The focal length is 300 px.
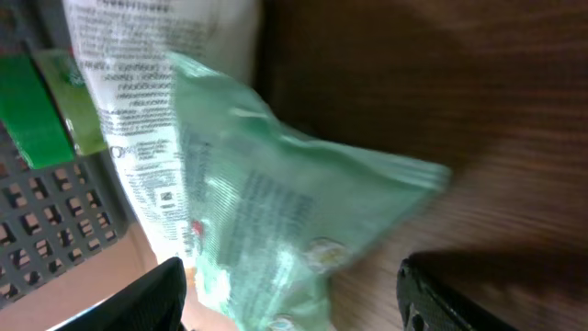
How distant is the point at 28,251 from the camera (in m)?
0.35

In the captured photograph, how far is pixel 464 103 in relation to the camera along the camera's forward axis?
2.61 inches

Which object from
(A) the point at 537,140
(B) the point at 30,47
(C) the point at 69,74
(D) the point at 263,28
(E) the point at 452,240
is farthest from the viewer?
(B) the point at 30,47

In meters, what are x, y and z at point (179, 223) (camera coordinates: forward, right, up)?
(0.147, -0.055, -0.029)

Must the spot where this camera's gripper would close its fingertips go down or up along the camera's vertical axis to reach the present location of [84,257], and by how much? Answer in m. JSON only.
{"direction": "down", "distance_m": 0.092}

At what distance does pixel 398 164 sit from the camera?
0.07m

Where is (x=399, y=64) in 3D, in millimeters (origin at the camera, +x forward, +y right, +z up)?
(74, 27, 25)

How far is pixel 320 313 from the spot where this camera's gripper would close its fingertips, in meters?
0.05

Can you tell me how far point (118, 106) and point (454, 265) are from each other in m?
0.12

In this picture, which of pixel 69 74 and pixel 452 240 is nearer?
pixel 452 240

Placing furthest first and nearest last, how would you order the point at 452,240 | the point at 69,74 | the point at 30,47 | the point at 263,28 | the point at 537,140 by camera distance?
the point at 30,47
the point at 69,74
the point at 263,28
the point at 452,240
the point at 537,140

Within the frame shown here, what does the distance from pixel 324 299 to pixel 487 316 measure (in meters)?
0.08

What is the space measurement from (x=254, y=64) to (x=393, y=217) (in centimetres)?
7.2

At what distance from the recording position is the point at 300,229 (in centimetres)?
7.7

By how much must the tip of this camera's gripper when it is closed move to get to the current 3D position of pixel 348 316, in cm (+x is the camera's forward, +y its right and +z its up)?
(3.8, 2.6, -3.3)

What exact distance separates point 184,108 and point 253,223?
0.140 feet

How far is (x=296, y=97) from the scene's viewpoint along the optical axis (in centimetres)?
10.7

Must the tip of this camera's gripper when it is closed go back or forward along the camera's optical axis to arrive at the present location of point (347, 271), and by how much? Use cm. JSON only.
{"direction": "forward", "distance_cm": 2.6}

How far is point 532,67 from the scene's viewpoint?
5.5 centimetres

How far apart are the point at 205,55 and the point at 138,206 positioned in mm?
82

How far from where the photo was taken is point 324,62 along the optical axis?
3.61 inches

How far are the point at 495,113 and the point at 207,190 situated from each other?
7.6cm

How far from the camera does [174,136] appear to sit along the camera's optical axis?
114 mm

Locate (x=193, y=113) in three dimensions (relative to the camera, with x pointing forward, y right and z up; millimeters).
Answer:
(91, -30, 16)

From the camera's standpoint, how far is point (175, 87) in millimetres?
98

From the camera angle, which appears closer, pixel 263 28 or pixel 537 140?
pixel 537 140

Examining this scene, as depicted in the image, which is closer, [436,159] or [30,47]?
[436,159]
